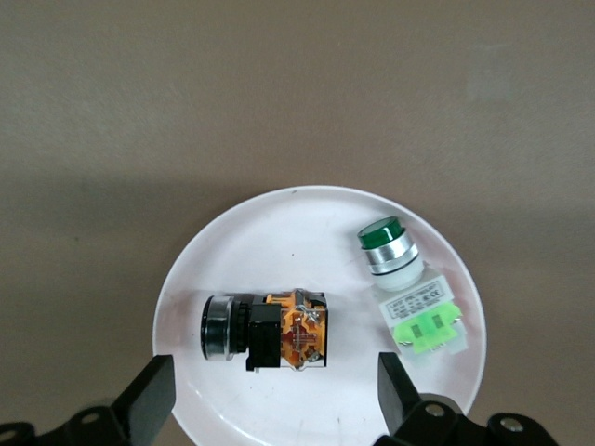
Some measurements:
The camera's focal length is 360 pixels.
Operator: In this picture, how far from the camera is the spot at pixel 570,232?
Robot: It's 0.206m away.
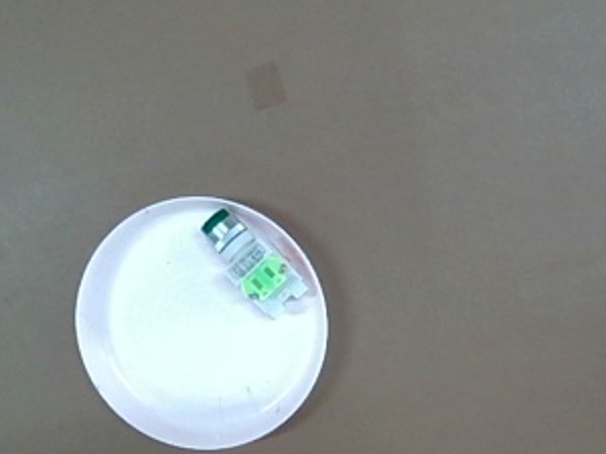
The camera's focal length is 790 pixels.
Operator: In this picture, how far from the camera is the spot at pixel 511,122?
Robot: It's 0.558m away.
